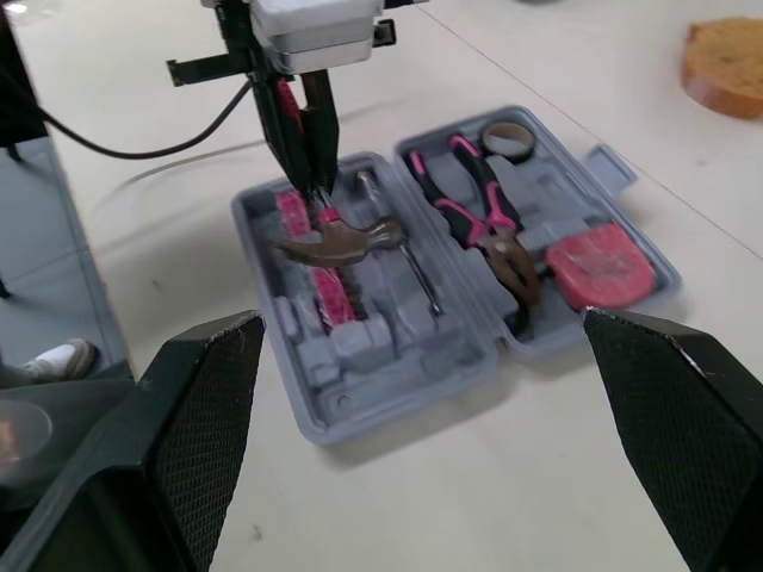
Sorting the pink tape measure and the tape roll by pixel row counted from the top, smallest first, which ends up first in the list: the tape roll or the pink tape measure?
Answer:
the tape roll
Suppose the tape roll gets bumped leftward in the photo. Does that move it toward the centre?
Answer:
yes
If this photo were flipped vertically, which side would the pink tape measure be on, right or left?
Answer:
right
